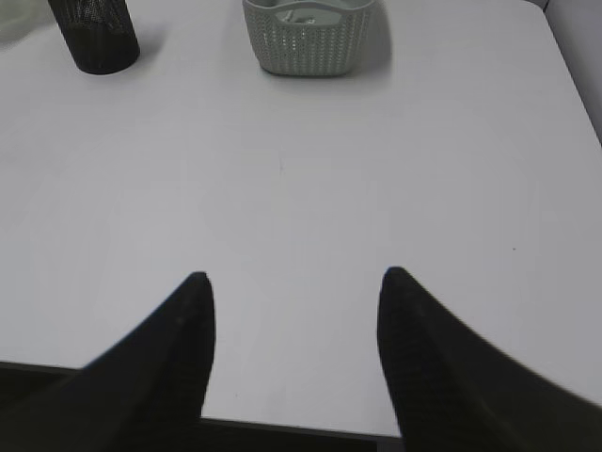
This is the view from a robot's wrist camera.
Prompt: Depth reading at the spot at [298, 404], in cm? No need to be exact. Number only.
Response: 32

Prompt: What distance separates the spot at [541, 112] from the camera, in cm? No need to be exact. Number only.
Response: 50

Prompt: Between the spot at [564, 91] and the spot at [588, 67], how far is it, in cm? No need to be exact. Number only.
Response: 6

